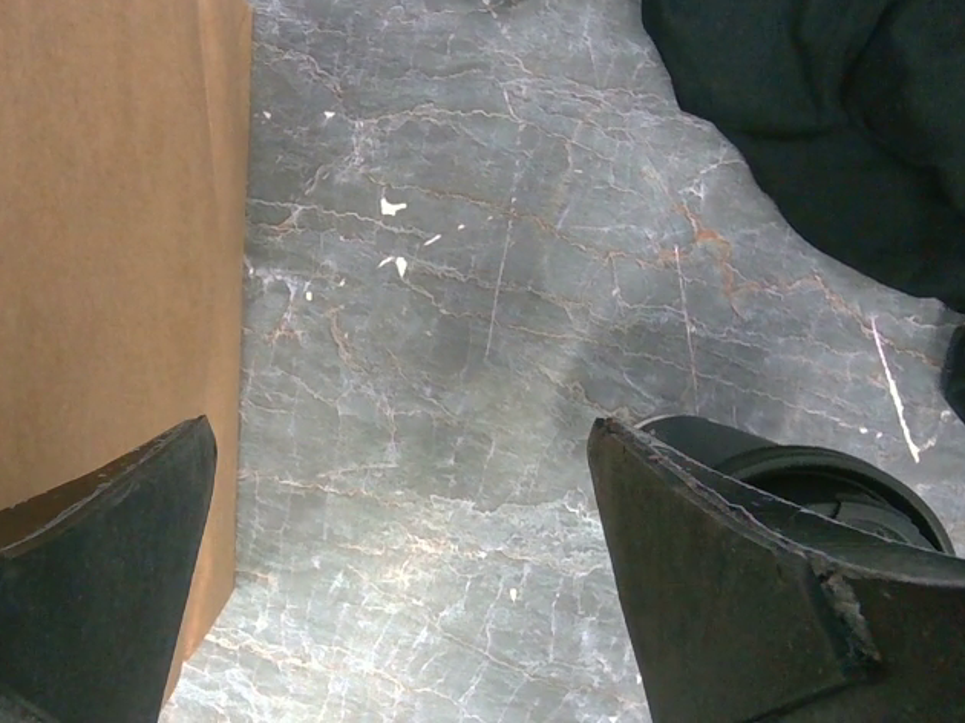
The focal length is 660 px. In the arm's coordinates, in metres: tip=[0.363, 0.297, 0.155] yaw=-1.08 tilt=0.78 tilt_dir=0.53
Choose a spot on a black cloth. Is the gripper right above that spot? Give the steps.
Black cloth: at (876, 91)
Spot straight below the gripper: (414, 360)
Offset right in the image ≈ 0.162 m
Offset up in the image ≈ 0.102 m
Image right, in the arm's axes = (cos(yaw), sin(yaw)) = (cos(-1.08), sin(-1.08)) = (0.471, -0.882)
Image up, in the arm's axes = (-sin(yaw), cos(yaw)) = (0.882, 0.471)
Move = offset right * image right + offset up * image up = 0.162 * (0.471, -0.882) + 0.102 * (0.882, 0.471) = (0.166, -0.095) m
New position = tip + move = (0.363, 0.297) + (0.166, -0.095) = (0.529, 0.202) m
Length of the move = sqrt(0.166^2 + (-0.095)^2) = 0.191 m
Lined up (within 0.02 m)? 0.191 >= 0.02, so no
